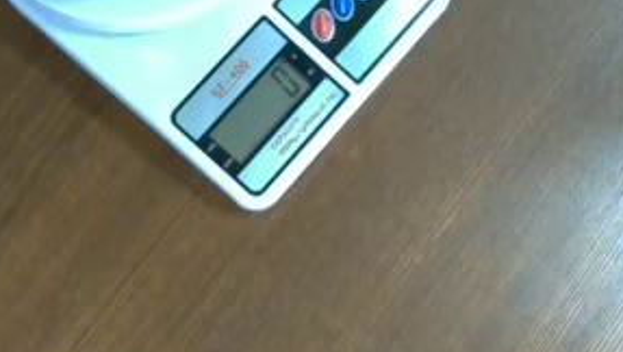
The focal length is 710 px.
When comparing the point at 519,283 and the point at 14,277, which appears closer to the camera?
the point at 14,277

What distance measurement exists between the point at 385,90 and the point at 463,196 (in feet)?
0.21

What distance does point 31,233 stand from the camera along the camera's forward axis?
32.4 cm

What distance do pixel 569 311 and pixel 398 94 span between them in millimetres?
135

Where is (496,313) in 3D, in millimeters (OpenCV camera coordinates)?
(88, 67, 344)

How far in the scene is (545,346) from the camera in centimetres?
34.4

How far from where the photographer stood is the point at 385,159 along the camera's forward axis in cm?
35.3

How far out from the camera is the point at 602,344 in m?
0.35

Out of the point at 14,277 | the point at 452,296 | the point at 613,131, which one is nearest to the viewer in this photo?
the point at 14,277

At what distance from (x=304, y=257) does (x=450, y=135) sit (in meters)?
0.10

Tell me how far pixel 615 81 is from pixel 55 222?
291 millimetres

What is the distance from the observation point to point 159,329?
0.32m

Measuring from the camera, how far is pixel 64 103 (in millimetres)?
339

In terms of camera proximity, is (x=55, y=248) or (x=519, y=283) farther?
(x=519, y=283)

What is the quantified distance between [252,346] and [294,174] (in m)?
0.08

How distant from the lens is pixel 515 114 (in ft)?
1.20

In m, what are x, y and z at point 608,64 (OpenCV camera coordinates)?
(0.152, -0.057, 0.379)

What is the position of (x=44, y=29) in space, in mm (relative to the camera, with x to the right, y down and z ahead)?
(-124, -68, 322)

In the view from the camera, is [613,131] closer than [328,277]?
No

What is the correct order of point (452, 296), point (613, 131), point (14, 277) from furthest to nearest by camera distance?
point (613, 131) > point (452, 296) > point (14, 277)

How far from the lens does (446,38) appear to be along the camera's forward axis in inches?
14.58

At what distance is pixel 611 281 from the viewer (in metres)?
0.35

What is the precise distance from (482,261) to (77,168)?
0.662 ft
